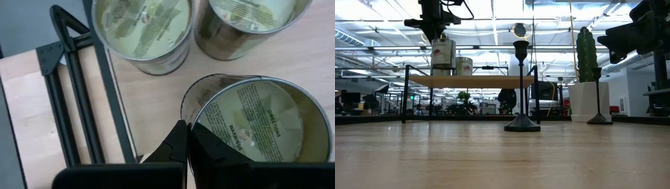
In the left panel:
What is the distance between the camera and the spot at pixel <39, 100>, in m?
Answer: Approximately 0.371 m
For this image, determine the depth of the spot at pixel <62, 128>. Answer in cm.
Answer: Approximately 35.0 cm
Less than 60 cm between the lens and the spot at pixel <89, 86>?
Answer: Yes
